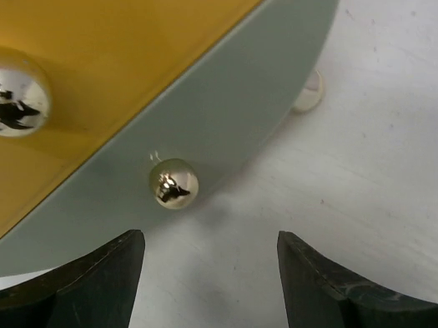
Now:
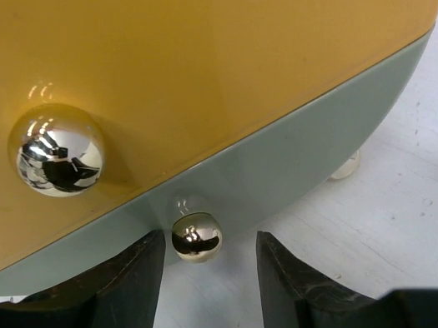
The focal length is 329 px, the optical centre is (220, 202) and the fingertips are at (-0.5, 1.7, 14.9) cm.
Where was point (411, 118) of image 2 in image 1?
[367, 36]
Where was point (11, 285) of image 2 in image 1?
[2, 264]
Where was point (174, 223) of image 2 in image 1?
[150, 172]
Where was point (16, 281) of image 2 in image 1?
[6, 260]
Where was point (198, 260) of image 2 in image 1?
[176, 204]
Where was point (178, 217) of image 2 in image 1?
[152, 166]
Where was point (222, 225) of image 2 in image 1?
[196, 170]
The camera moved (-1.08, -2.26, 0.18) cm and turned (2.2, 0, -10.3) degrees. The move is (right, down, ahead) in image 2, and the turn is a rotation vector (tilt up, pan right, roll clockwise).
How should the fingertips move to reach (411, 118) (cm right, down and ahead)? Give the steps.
Match in image 1: (367, 36)
Lens distortion: small
Corrected for the turn = (367, 36) rotated by (-2.2, 0, 10.3) degrees = (390, 80)
Parallax in y = 80 - 118 = -38 px
Pixels from centre = 80 - 202 = -122 px
Depth = (focal length × move down - pixels from centre × move ahead) / parallax = (329 × (-2.26) - (-122) × 0.18) / (-38) = (-743.54 - (-21.96)) / (-38) = -721.58 / (-38) = 19.0 cm
Right of the camera ≈ 11.2 cm
Down from the camera ≈ -4.9 cm
From the fingertips = (right, down, depth) - fingertips = (11.2, -4.9, 19.0) - (-0.5, 1.7, 14.9) = (11.7, -6.6, 4.1) cm
Would the fingertips close on that exact spot? no
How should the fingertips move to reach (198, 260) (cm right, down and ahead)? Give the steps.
Match in image 1: (176, 204)
Lens distortion: small
Corrected for the turn = (176, 204) rotated by (-2.2, 0, 10.3) degrees = (175, 209)
Parallax in y = 209 - 260 = -51 px
Pixels from centre = 209 - 202 = 7 px
Depth = (focal length × move down - pixels from centre × move ahead) / parallax = (329 × (-2.26) - 7 × 0.18) / (-51) = (-743.54 - 1.26) / (-51) = -744.8 / (-51) = 14.6 cm
Right of the camera = (x - centre x) × depth / focal length = (198 - 220) × 14.6 / 329 = -1.0 cm
Down from the camera = (y - centre y) × depth / focal length = (260 - 202) × 14.6 / 329 = 2.6 cm
From the fingertips = (right, down, depth) - fingertips = (-1.0, 2.6, 14.6) - (-0.5, 1.7, 14.9) = (-0.5, 0.9, -0.3) cm
Would the fingertips close on that exact spot? yes
